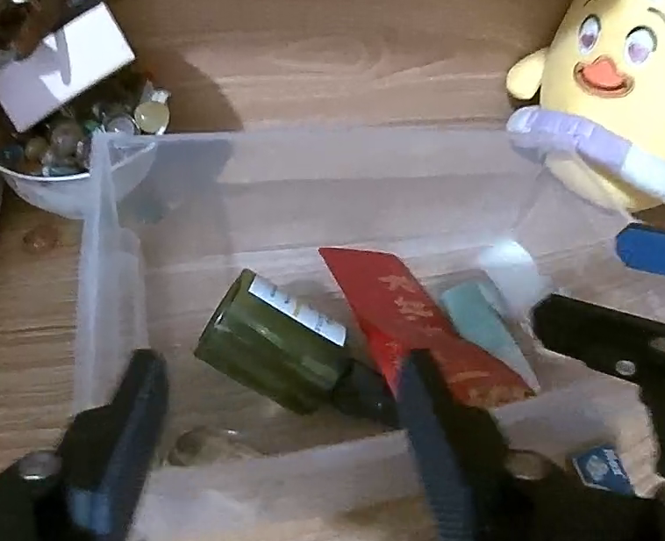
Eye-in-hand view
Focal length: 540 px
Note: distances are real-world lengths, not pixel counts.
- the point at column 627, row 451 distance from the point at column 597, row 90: 23.2 cm.
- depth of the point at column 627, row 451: 24.1 cm.
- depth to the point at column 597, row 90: 32.5 cm.
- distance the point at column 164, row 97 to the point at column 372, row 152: 12.1 cm.
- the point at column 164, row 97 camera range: 28.1 cm.
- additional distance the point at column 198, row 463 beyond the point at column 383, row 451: 4.4 cm.
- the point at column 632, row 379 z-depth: 13.1 cm.
